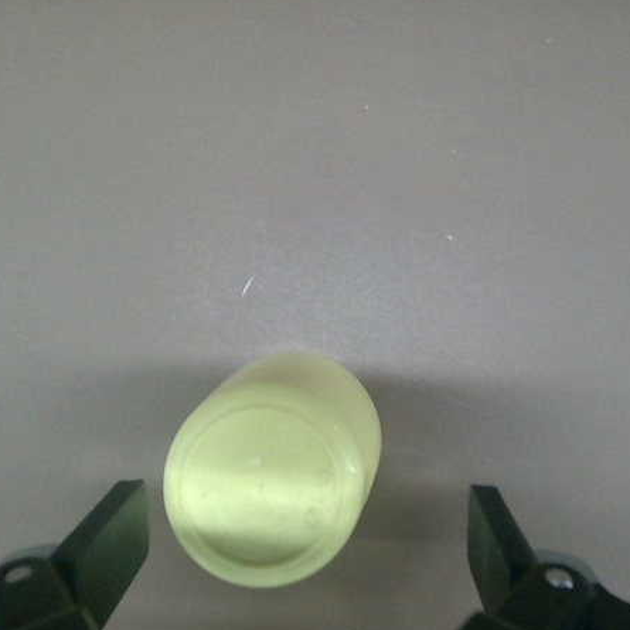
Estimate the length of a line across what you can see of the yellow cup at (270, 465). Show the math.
Physical size ~ 5.7 cm
Opposite edges: (205, 400), (346, 541)
Apparent size = sqrt((346 - 205)**2 + (541 - 400)**2) = 199 px
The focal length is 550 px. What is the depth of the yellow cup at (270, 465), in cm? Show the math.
Distance from the camera = focal length * physical size / apparent size = 550 * 5.7 / 199 = 15.8 cm
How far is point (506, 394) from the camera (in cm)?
23.7
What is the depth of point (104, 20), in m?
0.253
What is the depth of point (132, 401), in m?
0.235
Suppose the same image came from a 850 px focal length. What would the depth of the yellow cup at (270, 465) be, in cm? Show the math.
Distance from the camera = focal length * physical size / apparent size = 850 * 5.7 / 199 = 24.3 cm
